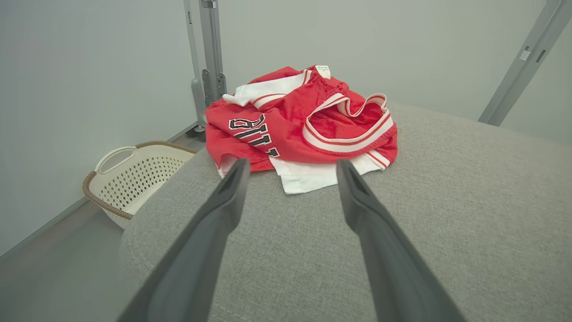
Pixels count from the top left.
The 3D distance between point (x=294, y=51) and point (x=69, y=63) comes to 619 mm.
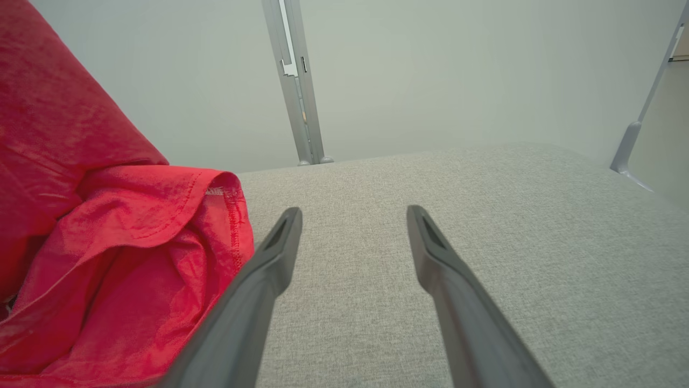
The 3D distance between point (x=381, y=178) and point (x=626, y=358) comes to 279 mm.
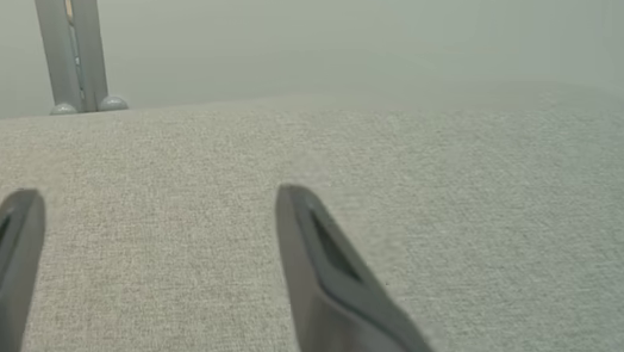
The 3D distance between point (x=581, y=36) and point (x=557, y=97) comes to 453 mm.
